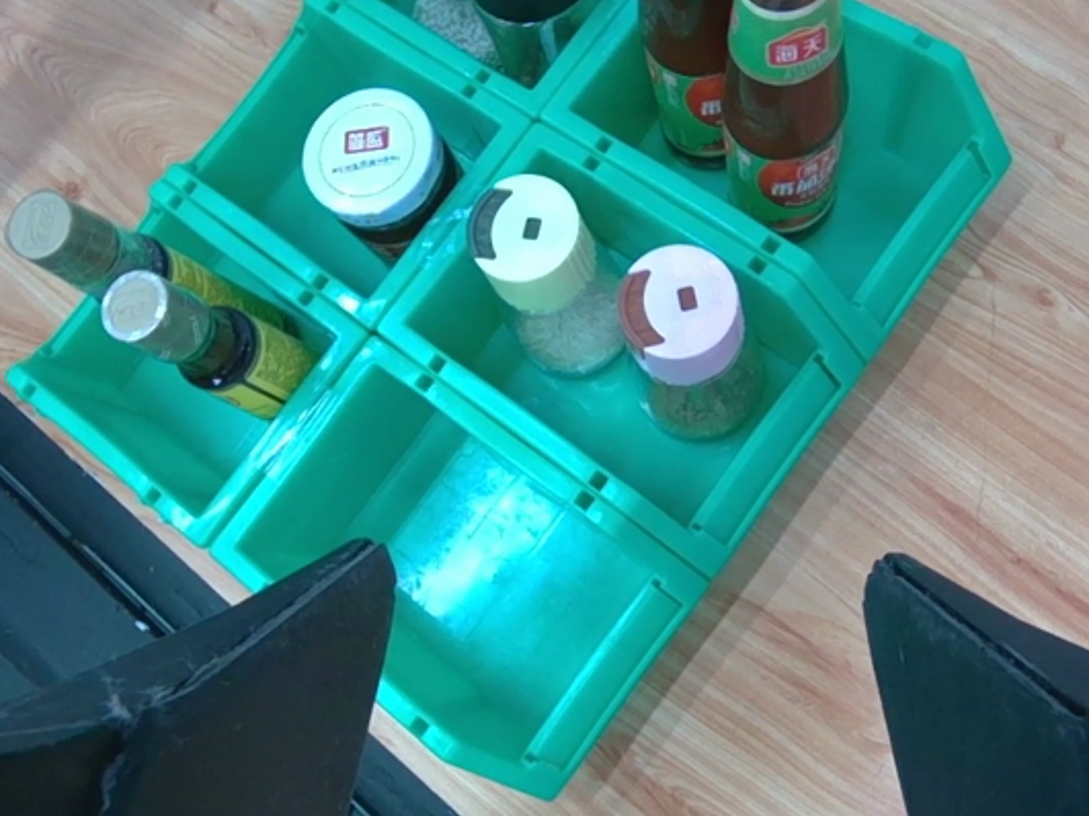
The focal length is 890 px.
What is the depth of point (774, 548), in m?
0.422
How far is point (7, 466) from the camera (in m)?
0.506
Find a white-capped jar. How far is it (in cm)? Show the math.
Pixel: (534, 247)
Edges: (503, 300), (598, 248)
Size in pixels = √((598 - 503)² + (300 - 248)²) = 108 px
Actual size ≈ 4.5 cm
Depth = focal length · actual size / size in pixels = 890 · 4.5 / 108 = 37.1 cm
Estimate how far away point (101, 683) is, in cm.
8.9
